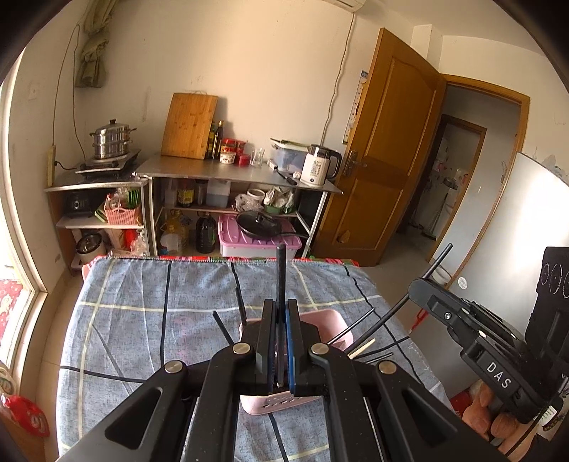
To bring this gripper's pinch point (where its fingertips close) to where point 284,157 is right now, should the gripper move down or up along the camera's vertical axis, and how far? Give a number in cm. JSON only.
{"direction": "up", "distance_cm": 62.0}

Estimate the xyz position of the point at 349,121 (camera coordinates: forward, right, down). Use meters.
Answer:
(1.468, 0.533, -1.019)

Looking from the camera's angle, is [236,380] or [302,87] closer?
[236,380]

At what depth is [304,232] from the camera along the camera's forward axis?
1529 mm

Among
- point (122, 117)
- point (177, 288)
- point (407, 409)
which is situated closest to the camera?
point (407, 409)

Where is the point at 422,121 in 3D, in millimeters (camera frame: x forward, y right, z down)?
(1210, 1078, -979)

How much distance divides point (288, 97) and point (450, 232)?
8.020 ft

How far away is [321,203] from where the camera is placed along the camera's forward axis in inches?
52.20

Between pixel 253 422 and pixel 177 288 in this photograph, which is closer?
pixel 253 422

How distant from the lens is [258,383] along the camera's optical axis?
68 millimetres

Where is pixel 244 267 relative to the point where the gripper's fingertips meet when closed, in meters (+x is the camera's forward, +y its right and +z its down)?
(0.418, -0.094, 0.012)

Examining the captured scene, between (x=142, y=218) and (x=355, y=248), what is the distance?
1623 millimetres

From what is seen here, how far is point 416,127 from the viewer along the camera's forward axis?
123.4cm

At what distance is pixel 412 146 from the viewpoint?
4.383ft

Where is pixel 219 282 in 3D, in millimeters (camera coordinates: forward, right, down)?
(485, -143, 78)

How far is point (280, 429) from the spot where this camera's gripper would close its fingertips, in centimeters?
27.4

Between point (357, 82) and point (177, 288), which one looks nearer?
point (177, 288)

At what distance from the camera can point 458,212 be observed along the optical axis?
80.85 inches

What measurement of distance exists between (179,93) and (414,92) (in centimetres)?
162.0

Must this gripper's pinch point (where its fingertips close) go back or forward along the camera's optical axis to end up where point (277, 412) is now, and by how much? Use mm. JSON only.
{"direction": "forward", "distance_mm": 149}

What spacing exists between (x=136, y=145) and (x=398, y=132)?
6.023ft

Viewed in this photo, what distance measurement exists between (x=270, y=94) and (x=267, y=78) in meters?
0.130

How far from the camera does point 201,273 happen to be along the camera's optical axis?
49.4 cm

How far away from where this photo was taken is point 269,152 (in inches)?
57.59

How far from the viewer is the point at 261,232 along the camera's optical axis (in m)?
1.346

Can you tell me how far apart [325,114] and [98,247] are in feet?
6.059

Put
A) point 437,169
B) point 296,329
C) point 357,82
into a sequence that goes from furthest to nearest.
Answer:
point 437,169
point 357,82
point 296,329
